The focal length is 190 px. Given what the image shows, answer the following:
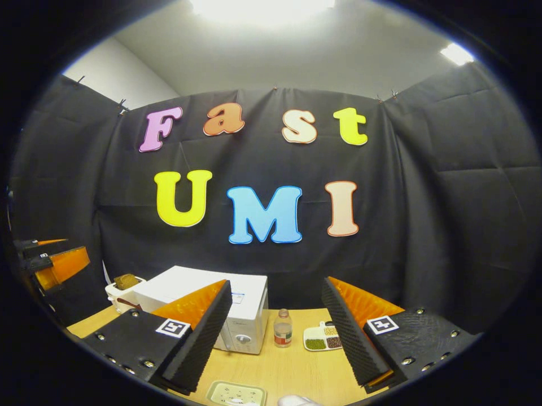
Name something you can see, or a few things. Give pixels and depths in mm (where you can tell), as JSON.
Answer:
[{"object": "microwave oven", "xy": [248, 308], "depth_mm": 407}, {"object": "small plate", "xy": [235, 392]}, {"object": "white tray", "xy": [323, 337], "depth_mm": 456}, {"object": "table", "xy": [296, 372]}]

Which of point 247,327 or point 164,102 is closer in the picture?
point 247,327

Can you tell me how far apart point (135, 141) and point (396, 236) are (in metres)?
1.628

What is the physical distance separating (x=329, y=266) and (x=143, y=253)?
994 mm

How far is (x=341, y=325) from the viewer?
0.083 m

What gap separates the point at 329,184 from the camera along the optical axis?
0.858 meters

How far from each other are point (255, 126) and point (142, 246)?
97.1 cm

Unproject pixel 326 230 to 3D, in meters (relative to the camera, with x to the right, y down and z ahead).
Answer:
(0.266, 0.151, 0.830)

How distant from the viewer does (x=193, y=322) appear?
73mm

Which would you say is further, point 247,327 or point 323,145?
point 323,145

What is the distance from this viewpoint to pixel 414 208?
67.0 cm

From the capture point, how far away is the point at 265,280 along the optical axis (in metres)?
0.598

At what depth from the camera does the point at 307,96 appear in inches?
37.22

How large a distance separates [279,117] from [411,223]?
3.077 feet

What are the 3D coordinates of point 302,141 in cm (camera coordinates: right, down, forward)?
(16.6, -36.5, 89.4)

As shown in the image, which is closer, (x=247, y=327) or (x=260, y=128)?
(x=247, y=327)

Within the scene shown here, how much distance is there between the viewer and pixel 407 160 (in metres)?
0.736

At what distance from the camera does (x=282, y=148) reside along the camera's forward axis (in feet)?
2.915
